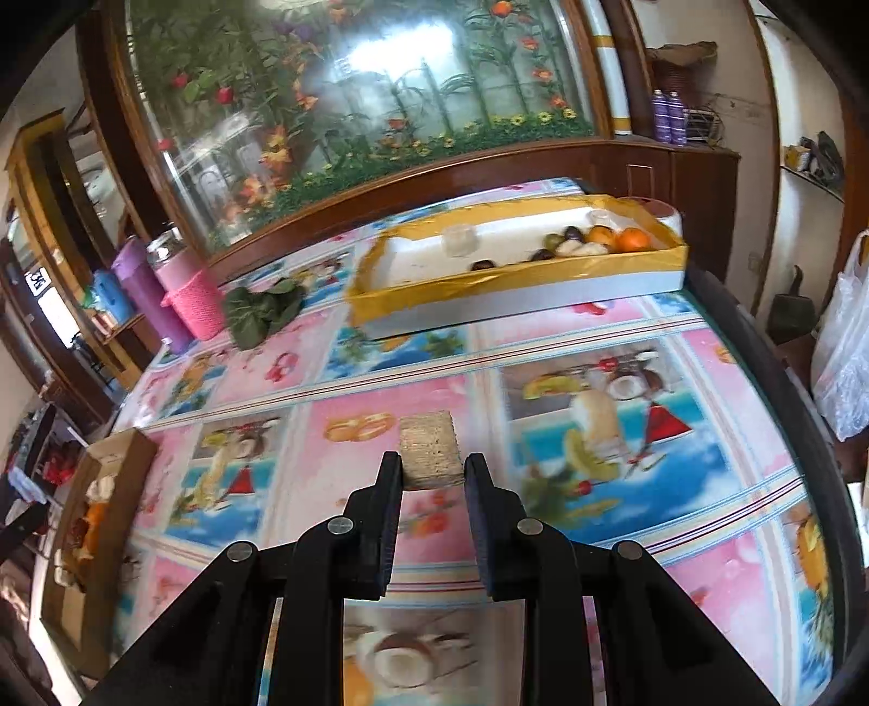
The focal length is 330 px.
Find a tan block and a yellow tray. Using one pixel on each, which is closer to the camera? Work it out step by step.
Tan block: at (429, 455), depth ≈ 11.6 cm
Yellow tray: at (516, 280), depth ≈ 23.2 cm
Depths: 11.6 < 23.2
Closer: tan block
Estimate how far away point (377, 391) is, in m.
0.244
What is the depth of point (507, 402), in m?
0.204
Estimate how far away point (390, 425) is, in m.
0.218
